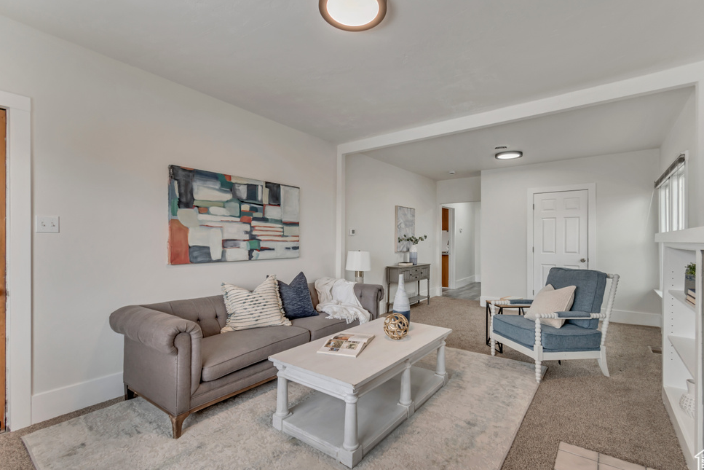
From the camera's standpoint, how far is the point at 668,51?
223 centimetres

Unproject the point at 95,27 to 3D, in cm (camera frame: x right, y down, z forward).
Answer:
(-163, -131, 211)

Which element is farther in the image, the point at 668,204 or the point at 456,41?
the point at 668,204

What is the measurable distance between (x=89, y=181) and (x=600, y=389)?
4146 millimetres

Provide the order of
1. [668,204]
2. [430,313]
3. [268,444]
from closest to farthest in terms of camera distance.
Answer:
[268,444] → [668,204] → [430,313]

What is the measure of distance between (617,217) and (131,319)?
233 inches

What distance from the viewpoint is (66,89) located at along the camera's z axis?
2301 millimetres

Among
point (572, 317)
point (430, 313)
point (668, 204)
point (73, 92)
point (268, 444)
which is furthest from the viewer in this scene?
point (430, 313)

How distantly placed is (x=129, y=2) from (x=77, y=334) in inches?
84.4

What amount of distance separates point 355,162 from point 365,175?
0.97ft

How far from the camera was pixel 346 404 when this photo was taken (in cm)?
177

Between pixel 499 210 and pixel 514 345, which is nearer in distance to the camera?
pixel 514 345

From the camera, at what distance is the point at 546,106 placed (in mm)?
2983

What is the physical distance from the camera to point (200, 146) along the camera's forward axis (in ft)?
9.90

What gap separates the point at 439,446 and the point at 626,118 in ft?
12.0

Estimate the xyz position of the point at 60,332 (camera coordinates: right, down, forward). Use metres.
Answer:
(-1.96, 0.65, 2.28)

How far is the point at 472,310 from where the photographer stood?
5.53m

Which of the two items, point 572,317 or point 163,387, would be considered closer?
point 163,387

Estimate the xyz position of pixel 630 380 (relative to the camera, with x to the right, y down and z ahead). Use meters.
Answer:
(2.31, 1.20, 2.79)

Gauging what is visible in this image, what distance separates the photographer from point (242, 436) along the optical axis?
201 cm

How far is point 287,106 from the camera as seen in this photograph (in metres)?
3.27

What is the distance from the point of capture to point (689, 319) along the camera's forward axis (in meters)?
2.11

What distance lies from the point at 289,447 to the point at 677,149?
14.8ft
